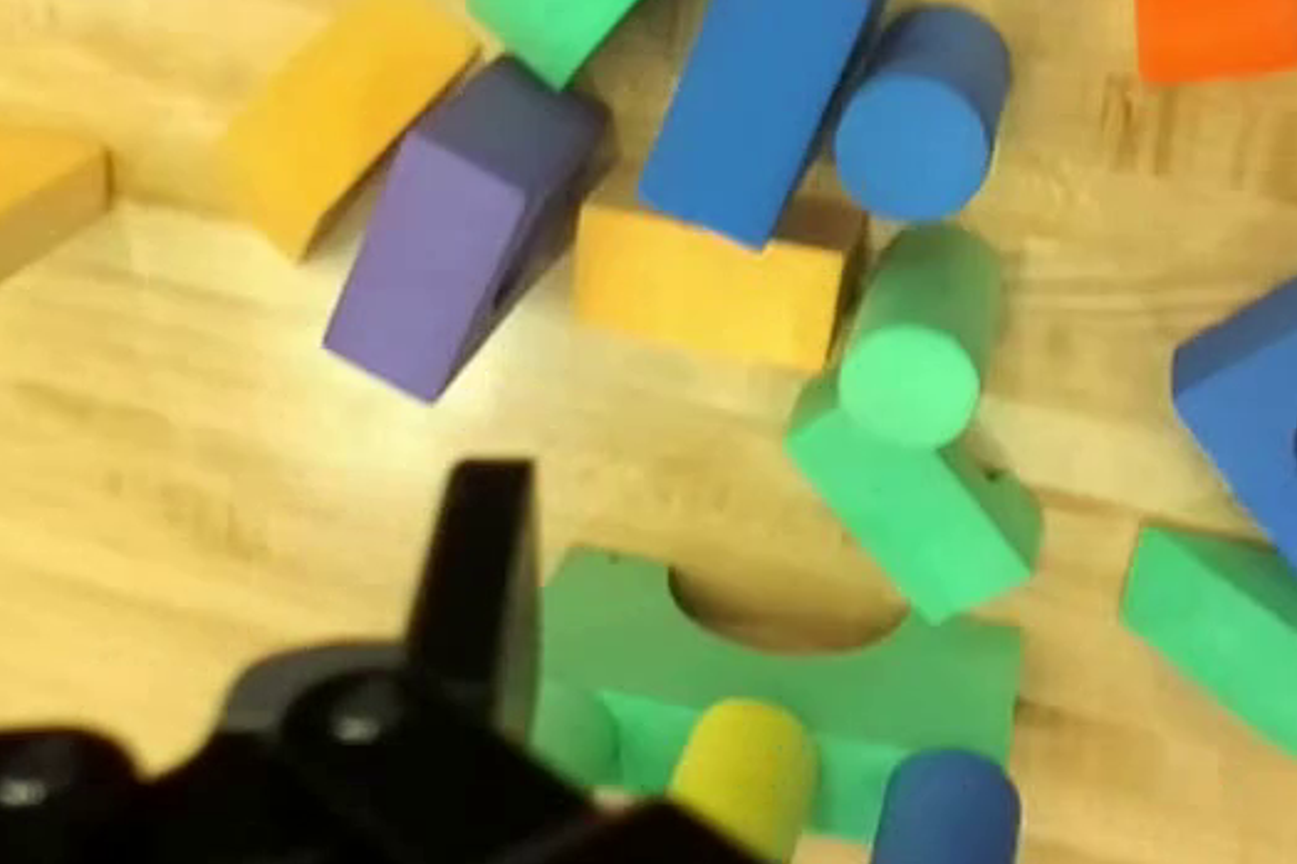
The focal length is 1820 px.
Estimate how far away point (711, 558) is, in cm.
59.1
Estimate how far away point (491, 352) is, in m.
0.578
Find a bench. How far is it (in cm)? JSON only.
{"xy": [35, 479], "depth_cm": 64.4}
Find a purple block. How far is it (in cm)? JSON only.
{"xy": [454, 236], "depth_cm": 47.9}
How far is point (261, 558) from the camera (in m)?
0.635
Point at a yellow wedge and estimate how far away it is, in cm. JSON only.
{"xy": [350, 112], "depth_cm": 52.2}
